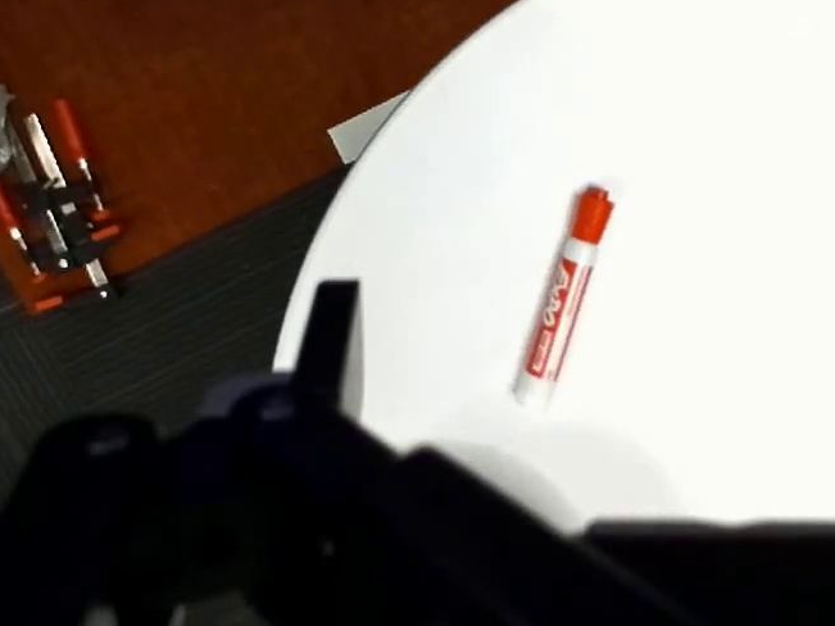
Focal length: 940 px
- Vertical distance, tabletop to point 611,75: 0.0 cm
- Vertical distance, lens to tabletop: 47.5 cm
